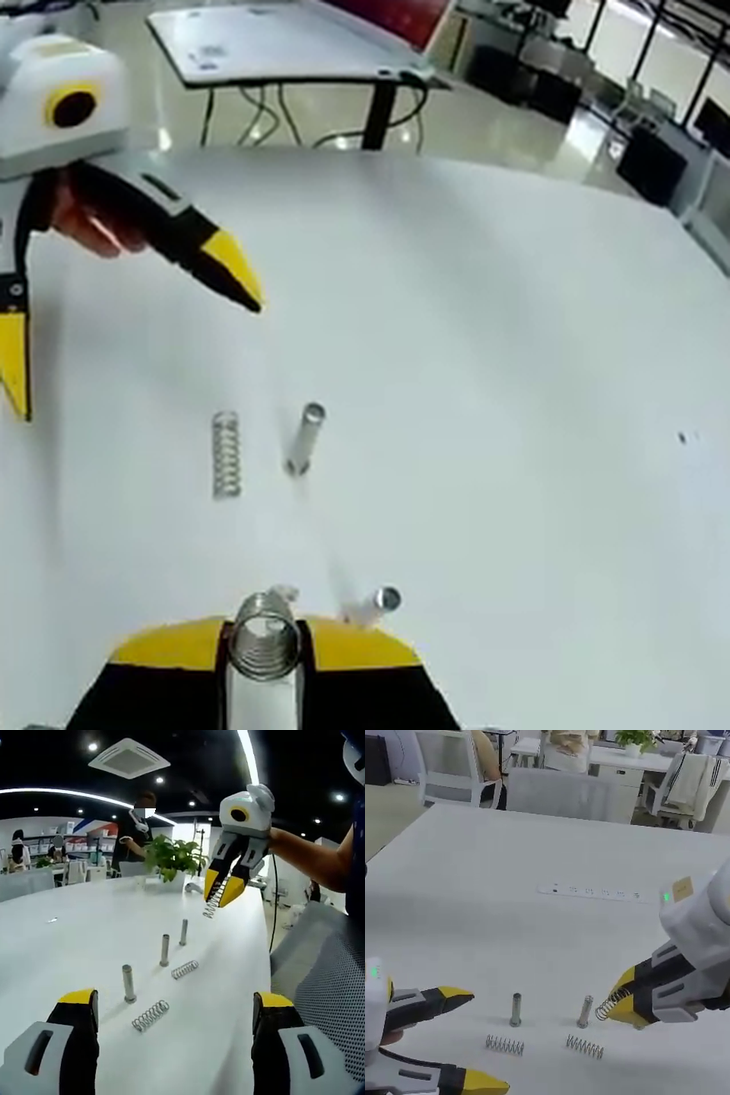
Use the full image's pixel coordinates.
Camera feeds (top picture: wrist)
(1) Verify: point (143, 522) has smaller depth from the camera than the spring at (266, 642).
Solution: No
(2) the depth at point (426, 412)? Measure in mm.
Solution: 346 mm
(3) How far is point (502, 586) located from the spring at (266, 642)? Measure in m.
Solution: 0.212 m
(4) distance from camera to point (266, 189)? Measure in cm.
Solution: 50.0 cm
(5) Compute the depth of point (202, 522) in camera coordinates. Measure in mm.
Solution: 249 mm
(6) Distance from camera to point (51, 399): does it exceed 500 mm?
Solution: No
